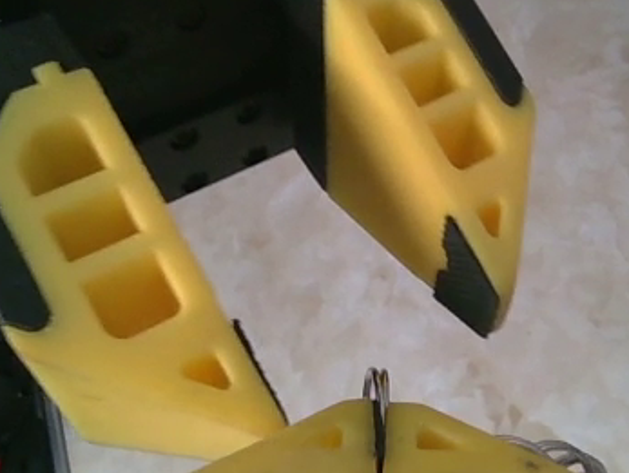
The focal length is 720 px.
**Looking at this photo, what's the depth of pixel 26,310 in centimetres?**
9.9 cm.

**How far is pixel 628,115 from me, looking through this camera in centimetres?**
45.2 cm.

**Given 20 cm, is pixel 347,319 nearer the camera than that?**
Nope.

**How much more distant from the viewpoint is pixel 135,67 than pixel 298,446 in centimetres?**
6.1 cm.

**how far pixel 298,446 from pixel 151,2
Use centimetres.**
8.9 cm.

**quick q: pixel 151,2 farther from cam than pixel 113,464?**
Nope.

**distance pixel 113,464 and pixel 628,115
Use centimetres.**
42.2 cm.

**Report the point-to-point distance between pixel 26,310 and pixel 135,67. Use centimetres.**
6.1 cm.

